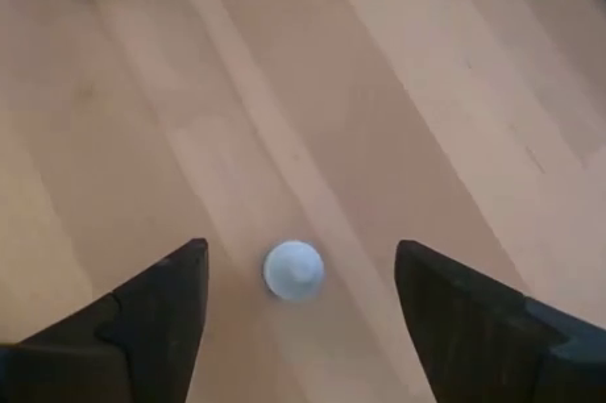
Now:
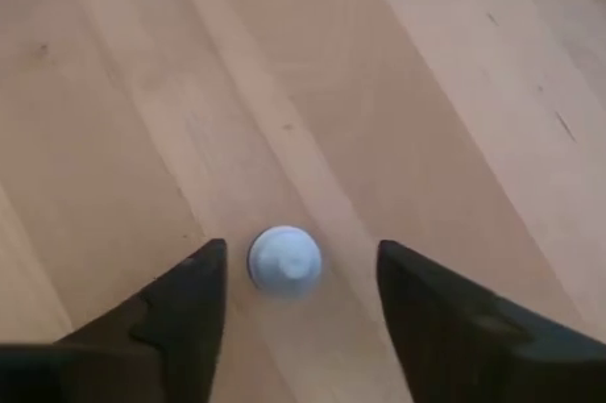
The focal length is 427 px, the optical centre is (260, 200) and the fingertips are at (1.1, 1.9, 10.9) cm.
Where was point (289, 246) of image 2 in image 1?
[296, 257]
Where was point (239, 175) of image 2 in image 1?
[254, 197]
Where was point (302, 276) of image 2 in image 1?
[308, 282]
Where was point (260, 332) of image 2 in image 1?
[272, 334]
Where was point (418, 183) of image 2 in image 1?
[407, 205]
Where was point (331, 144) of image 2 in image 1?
[333, 171]
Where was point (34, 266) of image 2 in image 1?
[79, 272]
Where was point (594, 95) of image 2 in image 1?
[559, 133]
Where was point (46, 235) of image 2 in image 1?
[89, 246]
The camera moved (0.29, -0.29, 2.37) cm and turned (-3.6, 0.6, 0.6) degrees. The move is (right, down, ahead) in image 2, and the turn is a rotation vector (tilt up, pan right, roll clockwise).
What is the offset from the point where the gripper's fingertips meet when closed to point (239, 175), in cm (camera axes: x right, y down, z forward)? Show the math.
Same point in image 1: (254, 197)
Lens distortion: small, but there's too little parallax to triangulate reliably
Depth ≈ 13.6 cm
Right of the camera = (x − centre x) × depth / focal length = (239 − 260) × 13.6 / 427 = -0.7 cm
Down from the camera = (y − centre y) × depth / focal length = (175 − 200) × 13.6 / 427 = -0.8 cm
Offset = (right, down, depth) − fingertips = (-0.7, -0.8, 13.6) − (1.1, 1.9, 10.9) = (-1.8, -2.7, 2.7) cm
Would the fingertips close on that exact spot? no
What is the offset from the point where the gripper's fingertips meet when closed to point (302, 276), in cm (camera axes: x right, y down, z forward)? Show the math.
Same point in image 1: (308, 282)
Lens distortion: small
Without the rotation = (308, 282) rotated by (3.6, -0.6, -0.6) degrees = (304, 254)
Disparity in y = 254 − 276 = -22 px
Pixels from centre = 254 − 200 = 54 px
Depth = (focal length × move down − pixels from centre × move ahead) / disparity = (427 × (-0.29) − 54 × 2.37) / (-22) = (-123.83 − 127.98) / (-22) = -251.81 / (-22) = 11.4 cm
Right of the camera = (x − centre x) × depth / focal length = (302 − 260) × 11.4 / 427 = 1.1 cm
Down from the camera = (y − centre y) × depth / focal length = (276 − 200) × 11.4 / 427 = 2.0 cm
Offset = (right, down, depth) − fingertips = (1.1, 2.0, 11.4) − (1.1, 1.9, 10.9) = (0.0, 0.1, 0.5) cm
Would the fingertips close on that exact spot? yes
